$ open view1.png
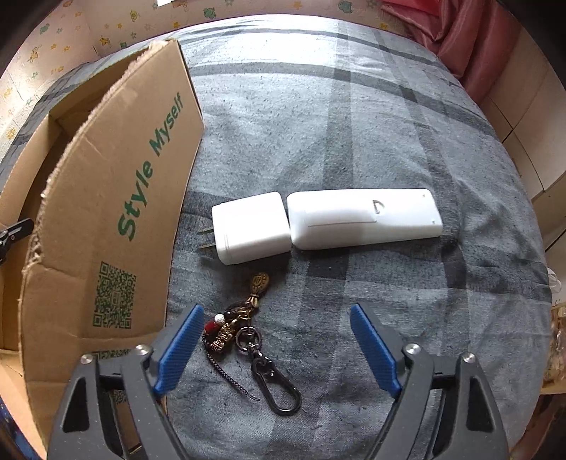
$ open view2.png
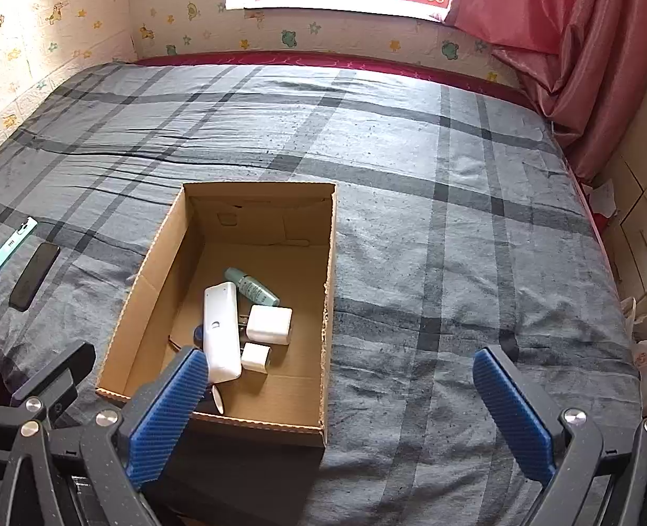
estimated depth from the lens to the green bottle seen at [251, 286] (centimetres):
41.3
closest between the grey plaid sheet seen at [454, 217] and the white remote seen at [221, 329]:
white remote
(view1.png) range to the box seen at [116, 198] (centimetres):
8.9
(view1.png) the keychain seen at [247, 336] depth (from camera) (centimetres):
13.7
